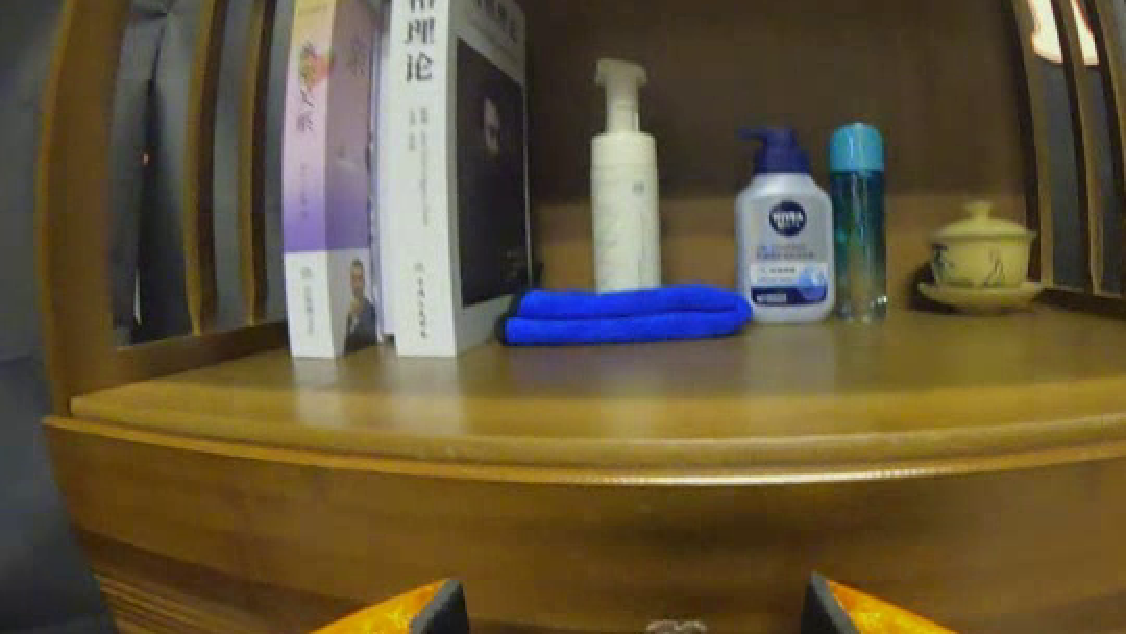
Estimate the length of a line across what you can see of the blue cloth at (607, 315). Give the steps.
Real size ≈ 13.2 cm
Edge pixels: (504, 319), (748, 311)
Apparent size = √((748 − 504)² + (319 − 311)²) = 244 px
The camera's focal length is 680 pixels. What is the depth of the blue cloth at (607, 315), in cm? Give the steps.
Depth = focal length × real size / apparent size = 680 × 13.2 / 244 = 36.8 cm
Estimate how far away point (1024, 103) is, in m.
0.465
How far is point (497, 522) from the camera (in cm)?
18.3
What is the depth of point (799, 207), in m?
0.407
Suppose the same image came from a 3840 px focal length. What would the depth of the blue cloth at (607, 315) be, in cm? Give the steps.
Depth = focal length × real size / apparent size = 3840 × 13.2 / 244 = 207.7 cm
